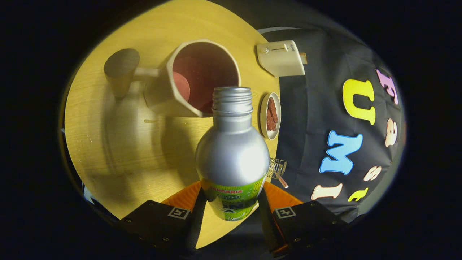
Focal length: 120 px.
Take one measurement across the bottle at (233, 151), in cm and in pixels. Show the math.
Physical size ≈ 5.6 cm
Edge pixels: (195, 162), (265, 143)
Apparent size = √((265 - 195)² + (162 - 143)²) = 73 px
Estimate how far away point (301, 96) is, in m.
0.614
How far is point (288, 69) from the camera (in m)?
0.361
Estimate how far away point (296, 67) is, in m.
0.325
